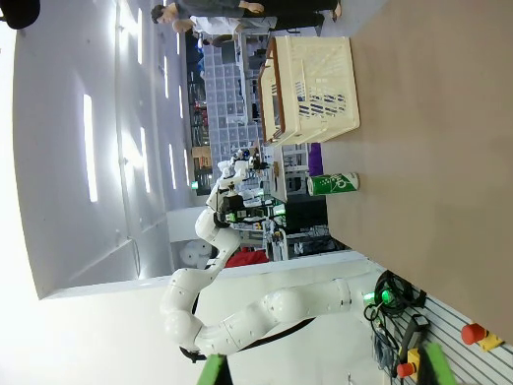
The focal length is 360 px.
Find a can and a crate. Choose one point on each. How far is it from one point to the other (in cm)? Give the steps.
Can: at (332, 184), depth ≈ 93.7 cm
Crate: at (313, 89), depth ≈ 82.9 cm
Offset in the image plane ≈ 23.3 cm
Depth offset = 93.7 - 82.9 = 10.8 cm
Total distance = sqrt(offset in the image plane^2 + depth offset^2) = sqrt(23.3^2 + 10.8^2) = 25.7 cm
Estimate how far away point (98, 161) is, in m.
3.12
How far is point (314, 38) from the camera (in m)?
0.80
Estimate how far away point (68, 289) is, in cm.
202.5
